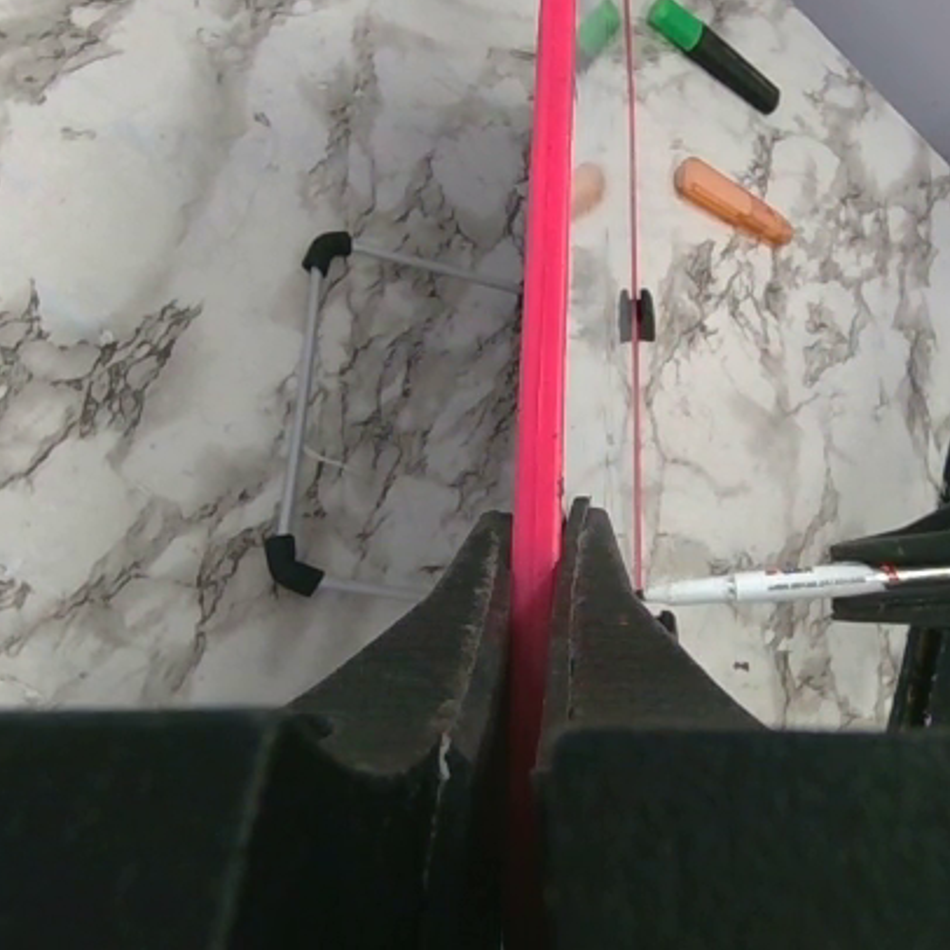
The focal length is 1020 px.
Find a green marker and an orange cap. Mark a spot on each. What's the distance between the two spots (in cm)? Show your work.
Green marker: pixel (672, 19), depth ≈ 64.4 cm
Orange cap: pixel (707, 188), depth ≈ 59.1 cm
Offset in the image plane ≈ 12.0 cm
Depth offset = 64.4 - 59.1 = 5.3 cm
Straight-line distance = √(offset in the image plane² + depth offset²) = √(12.0² + 5.3²) = 13.1 cm
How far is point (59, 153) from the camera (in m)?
0.382
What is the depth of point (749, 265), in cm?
60.4
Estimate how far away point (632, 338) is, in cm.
51.9
